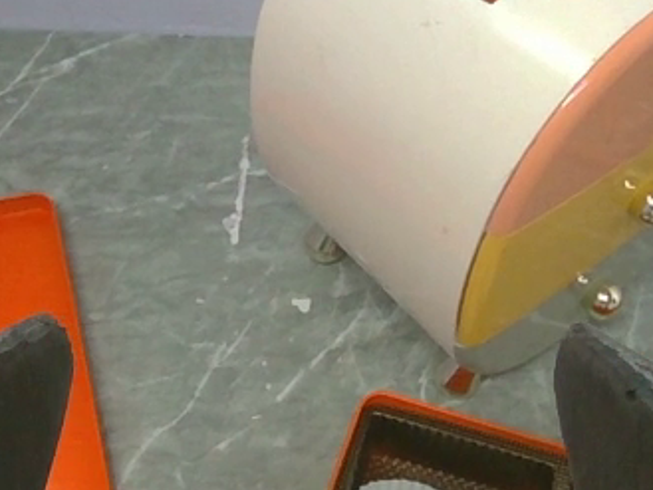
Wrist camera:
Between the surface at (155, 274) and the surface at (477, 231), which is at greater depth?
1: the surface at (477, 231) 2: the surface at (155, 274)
2
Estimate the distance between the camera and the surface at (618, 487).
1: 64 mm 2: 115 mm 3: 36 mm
2
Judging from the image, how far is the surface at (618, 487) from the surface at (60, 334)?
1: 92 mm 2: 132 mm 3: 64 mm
1
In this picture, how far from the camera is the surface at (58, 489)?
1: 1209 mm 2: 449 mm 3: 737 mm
2
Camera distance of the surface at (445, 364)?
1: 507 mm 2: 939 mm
1
